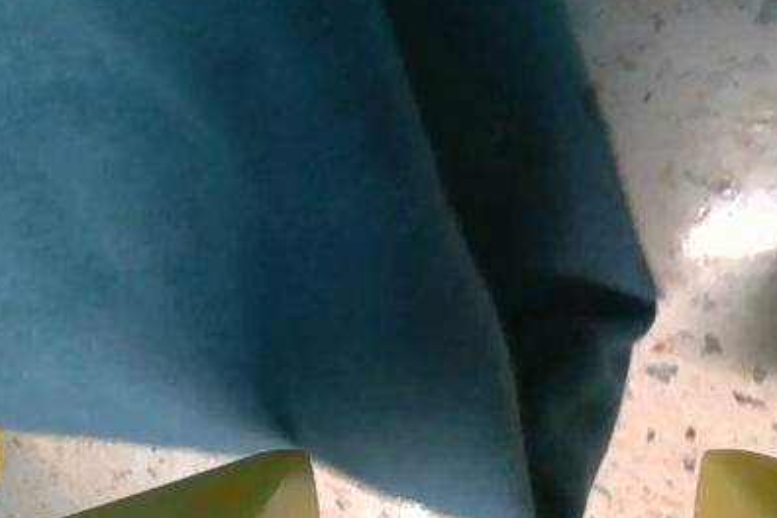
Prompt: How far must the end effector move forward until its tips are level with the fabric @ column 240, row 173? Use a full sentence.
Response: Measured along the approach axis, the fingertips are short of the fabric @ column 240, row 173 by 2.4 cm.

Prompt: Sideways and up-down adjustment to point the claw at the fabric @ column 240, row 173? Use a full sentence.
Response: To point right at the fabric @ column 240, row 173, I need to shift 3.5 cm to the left and 3.1 cm up.

